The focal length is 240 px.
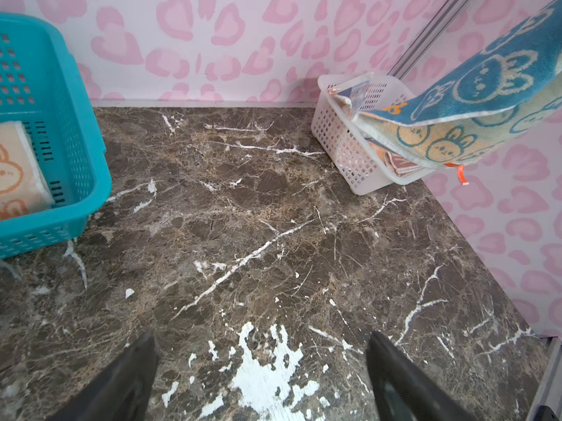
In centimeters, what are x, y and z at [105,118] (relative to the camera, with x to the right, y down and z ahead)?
(-27.9, -13.7, 34.9)

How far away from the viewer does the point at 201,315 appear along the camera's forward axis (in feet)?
0.93

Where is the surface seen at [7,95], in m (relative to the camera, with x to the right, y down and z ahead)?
(-0.354, -0.139, 0.271)

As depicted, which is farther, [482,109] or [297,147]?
[297,147]

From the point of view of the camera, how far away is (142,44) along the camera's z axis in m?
0.35

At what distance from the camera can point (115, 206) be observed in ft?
0.97

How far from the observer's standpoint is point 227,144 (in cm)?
43.7

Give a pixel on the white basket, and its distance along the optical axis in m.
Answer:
(344, 139), 0.484 m

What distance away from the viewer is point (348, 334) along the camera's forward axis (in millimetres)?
366

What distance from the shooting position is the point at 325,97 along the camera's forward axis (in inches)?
19.28

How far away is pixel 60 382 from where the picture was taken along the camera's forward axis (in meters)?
0.20

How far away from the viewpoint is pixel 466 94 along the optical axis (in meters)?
0.27

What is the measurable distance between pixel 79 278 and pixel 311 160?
43.7cm

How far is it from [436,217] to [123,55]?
2.423 ft

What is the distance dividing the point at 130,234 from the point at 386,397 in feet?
1.02

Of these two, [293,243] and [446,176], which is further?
[446,176]

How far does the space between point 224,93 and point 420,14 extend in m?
0.52

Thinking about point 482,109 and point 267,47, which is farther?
point 267,47
